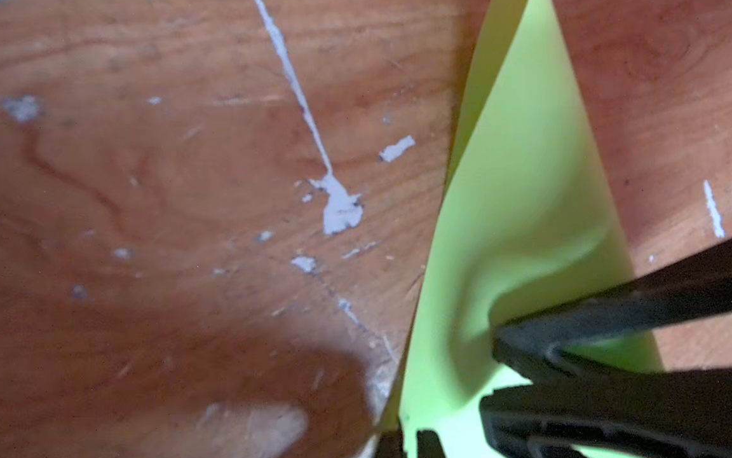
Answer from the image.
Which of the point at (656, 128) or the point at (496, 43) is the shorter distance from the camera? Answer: point at (496, 43)
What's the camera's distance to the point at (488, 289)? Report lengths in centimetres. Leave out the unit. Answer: 11.4
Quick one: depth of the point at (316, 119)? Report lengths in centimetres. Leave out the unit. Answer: 9.5
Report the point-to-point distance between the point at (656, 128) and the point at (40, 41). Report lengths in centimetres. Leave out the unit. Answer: 18.3
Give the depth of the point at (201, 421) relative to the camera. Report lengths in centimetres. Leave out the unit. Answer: 8.7
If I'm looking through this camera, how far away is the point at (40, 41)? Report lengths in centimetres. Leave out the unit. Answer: 7.4
